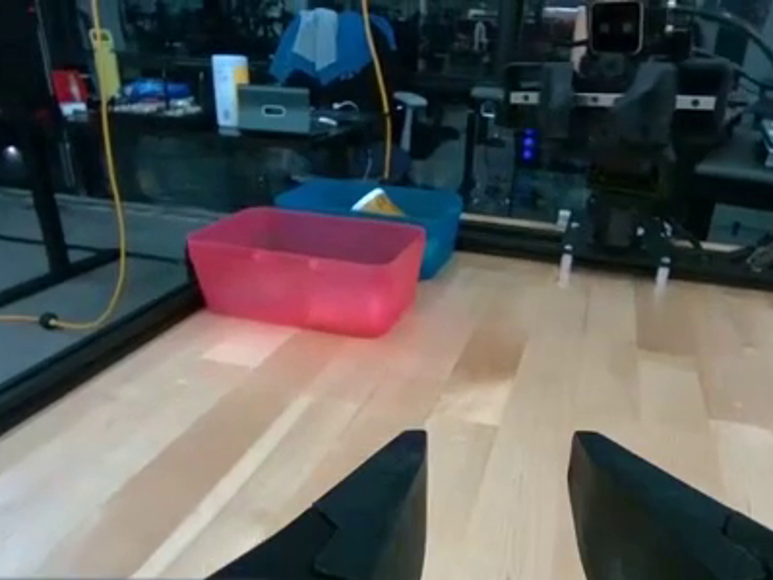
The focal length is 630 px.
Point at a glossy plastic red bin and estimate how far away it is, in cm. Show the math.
Pixel: (309, 276)
Endpoints: (188, 258), (417, 283)
Size in the image = sqrt((417 - 188)^2 + (283 - 258)^2) = 230 px
Real size ≈ 19.8 cm
Distance = focal length * real size / size in the image = 630 * 19.8 / 230 = 54.2 cm
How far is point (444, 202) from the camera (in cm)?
71.0
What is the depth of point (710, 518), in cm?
7.1
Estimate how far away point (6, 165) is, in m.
3.471
